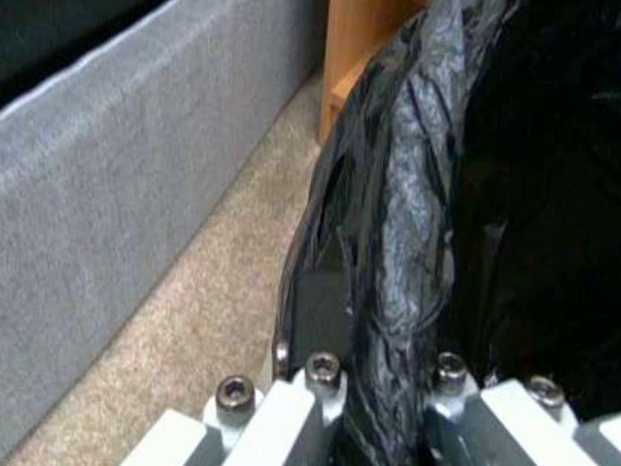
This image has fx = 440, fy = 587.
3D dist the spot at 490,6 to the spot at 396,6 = 63.1 cm
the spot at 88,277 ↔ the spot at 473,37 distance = 34.9 cm
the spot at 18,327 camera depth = 32.2 cm
